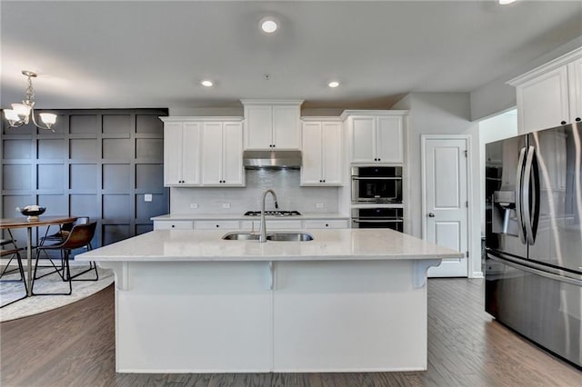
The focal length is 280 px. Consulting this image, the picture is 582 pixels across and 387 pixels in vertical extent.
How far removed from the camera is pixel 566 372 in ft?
6.40

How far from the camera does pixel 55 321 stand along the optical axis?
274 centimetres

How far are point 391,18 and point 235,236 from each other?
2.21 meters

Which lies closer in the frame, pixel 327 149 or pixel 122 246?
pixel 122 246

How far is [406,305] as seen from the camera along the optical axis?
1933 mm

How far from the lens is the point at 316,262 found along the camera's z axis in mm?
1907

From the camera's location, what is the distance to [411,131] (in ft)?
13.3

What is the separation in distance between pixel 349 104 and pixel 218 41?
2.56m

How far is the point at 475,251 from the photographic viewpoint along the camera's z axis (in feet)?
13.4

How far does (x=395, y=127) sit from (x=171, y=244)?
345cm

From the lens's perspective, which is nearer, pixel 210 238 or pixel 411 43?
pixel 210 238

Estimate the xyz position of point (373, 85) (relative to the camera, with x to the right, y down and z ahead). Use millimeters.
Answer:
(1101, -1441, 3787)

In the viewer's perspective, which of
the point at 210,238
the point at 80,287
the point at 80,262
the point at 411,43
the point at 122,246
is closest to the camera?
the point at 122,246

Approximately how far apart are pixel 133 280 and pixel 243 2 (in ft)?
6.97

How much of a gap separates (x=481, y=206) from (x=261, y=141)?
3407 mm

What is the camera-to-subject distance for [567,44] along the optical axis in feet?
8.86

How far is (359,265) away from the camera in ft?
6.27

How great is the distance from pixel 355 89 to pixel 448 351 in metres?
3.18

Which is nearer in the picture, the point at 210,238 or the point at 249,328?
the point at 249,328

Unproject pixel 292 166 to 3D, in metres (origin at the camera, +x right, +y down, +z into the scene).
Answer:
(0.02, -0.41, 4.31)

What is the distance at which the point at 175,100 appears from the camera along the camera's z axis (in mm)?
4305

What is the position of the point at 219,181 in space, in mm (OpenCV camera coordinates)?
(-1101, -189, 4367)

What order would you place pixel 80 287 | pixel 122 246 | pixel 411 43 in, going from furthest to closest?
pixel 80 287
pixel 411 43
pixel 122 246
